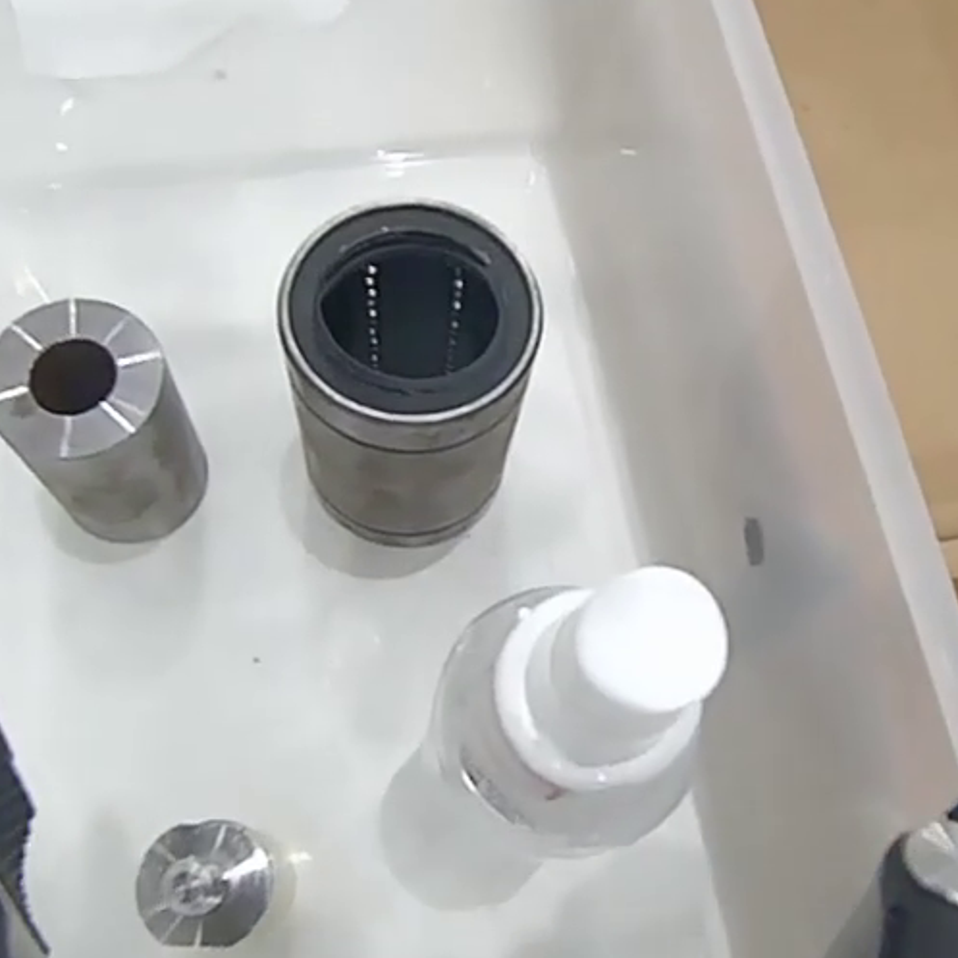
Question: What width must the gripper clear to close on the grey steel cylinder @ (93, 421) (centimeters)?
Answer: 3.6

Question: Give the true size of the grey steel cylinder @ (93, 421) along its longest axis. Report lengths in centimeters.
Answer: 5.8

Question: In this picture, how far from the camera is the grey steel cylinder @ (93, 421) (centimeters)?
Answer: 18.9

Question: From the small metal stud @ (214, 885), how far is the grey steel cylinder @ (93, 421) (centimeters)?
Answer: 9.6

